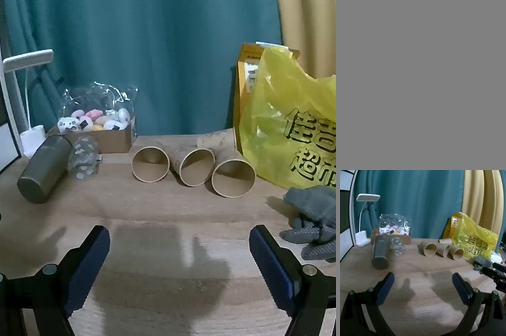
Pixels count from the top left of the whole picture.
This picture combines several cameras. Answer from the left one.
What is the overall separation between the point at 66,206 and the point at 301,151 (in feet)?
1.39

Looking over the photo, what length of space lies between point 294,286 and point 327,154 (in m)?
0.32

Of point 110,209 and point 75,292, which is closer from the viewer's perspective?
point 75,292

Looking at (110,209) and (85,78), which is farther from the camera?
(85,78)

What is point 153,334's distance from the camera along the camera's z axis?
6.24 inches

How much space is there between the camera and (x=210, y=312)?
17.7 centimetres

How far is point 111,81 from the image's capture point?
525 millimetres

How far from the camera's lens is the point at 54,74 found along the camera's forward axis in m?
0.50

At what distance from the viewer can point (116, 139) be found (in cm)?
49.1

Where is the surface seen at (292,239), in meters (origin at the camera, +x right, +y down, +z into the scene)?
(0.167, 0.097, 0.233)

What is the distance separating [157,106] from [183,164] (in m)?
0.26

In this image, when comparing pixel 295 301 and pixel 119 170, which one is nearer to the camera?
pixel 295 301

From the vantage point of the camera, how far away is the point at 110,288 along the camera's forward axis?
205mm

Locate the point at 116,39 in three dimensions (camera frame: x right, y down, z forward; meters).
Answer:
(-0.138, -0.333, 0.451)

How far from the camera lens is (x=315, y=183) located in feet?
0.94

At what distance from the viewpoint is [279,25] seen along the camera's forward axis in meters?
0.40

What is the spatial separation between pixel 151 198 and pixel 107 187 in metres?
0.09
